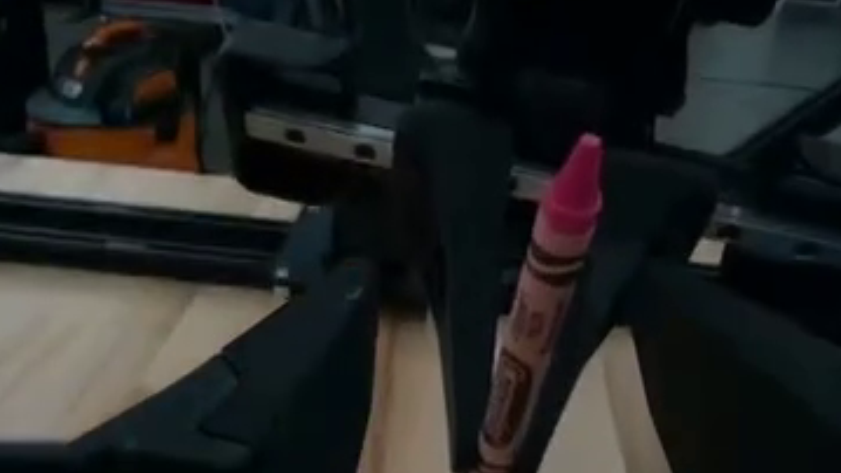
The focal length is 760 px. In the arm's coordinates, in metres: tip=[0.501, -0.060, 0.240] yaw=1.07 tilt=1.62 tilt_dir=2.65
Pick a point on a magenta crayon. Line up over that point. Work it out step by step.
Magenta crayon: pixel (570, 204)
Where the gripper would land: (512, 297)
Gap right in the picture ≈ 0.005 m
Gap up in the picture ≈ -0.002 m
Picture right, in the arm's axes = (cos(yaw), sin(yaw)) = (cos(1.07), sin(1.07)) = (0.480, 0.877)
Picture up, in the arm's axes = (-sin(yaw), cos(yaw)) = (-0.877, 0.480)
Move = gap right × picture right + gap up × picture up = 0.005 × (0.480, 0.877) + (-0.002) × (-0.877, 0.480) = (0.004, 0.003) m
Target = tip + move = (0.501, -0.060) + (0.004, 0.003) = (0.505, -0.057) m
Length of the move = √(0.004² + 0.003²) = 0.005 m
Lined up to begin with (within 0.02 m)? 0.005 < 0.02, so yes
